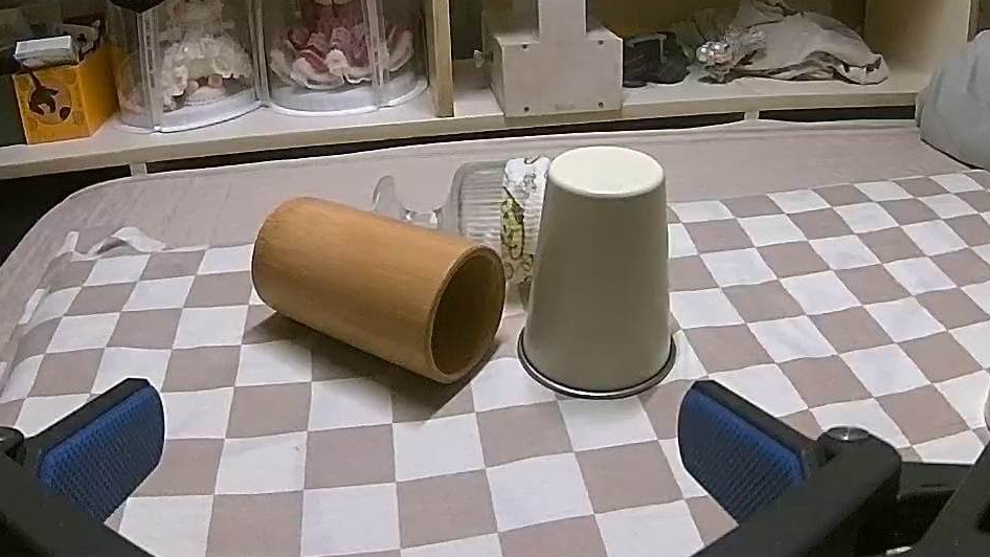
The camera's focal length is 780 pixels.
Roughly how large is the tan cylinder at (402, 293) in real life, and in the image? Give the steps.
Physical size: about 13.4 cm
Edges: (256, 245), (497, 325)
Size in pixels = sqrt((497 - 256)^2 + (325 - 245)^2) = 254 px
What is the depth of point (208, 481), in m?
0.33
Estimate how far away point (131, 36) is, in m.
0.82
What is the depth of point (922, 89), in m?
0.84
